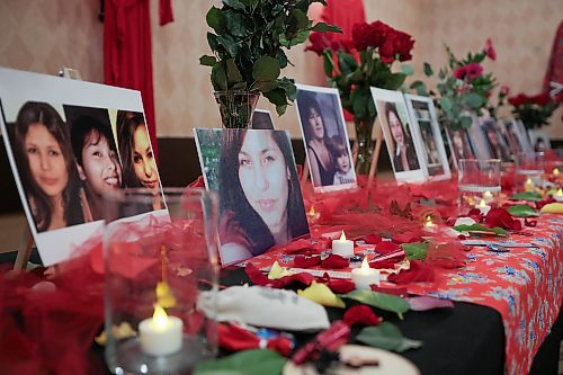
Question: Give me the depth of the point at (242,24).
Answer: 1.333 meters

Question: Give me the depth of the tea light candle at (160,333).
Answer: 0.823 meters

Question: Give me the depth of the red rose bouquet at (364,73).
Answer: 2.050 meters

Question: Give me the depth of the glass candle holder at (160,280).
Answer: 0.871 meters

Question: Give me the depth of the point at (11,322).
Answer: 0.866 meters

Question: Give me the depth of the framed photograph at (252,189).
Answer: 1.272 meters

